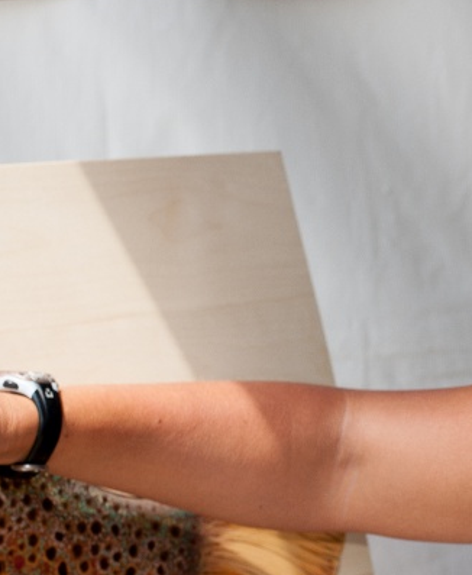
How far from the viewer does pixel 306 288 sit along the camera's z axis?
4.06ft

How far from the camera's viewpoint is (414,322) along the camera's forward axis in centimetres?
162

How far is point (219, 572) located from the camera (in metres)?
1.15

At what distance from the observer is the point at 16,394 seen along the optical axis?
41.0 inches

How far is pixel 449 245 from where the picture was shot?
5.39ft

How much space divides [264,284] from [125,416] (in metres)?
0.20

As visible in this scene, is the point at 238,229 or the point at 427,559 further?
the point at 427,559

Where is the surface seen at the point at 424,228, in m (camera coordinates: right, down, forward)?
(0.23, -0.07, 1.63)

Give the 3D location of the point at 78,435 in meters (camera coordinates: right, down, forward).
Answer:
(-0.12, 0.12, 1.06)

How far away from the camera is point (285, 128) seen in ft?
5.13

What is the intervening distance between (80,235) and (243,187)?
0.56 feet

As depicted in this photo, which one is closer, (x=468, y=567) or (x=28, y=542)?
(x=28, y=542)

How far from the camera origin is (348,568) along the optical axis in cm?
120

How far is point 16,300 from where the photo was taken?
3.60 ft

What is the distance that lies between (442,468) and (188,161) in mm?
352

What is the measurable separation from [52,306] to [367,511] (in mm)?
326

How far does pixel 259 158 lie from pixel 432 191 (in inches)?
17.8

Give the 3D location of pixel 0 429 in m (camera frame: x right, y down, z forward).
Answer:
(-0.18, 0.11, 1.02)

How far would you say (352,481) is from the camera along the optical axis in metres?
1.17

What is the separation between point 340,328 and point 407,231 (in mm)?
148
